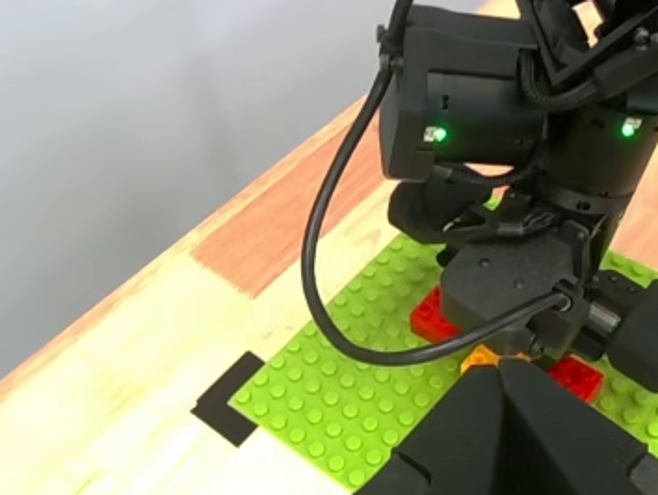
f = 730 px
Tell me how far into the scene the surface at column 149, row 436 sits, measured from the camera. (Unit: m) 0.478 m.
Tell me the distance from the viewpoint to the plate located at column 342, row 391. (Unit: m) 0.475 m.
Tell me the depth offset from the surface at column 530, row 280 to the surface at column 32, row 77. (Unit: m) 0.698 m.
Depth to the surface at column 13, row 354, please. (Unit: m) 1.210 m.
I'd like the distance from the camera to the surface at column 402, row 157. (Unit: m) 0.339 m.
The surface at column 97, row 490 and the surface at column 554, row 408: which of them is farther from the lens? The surface at column 97, row 490.
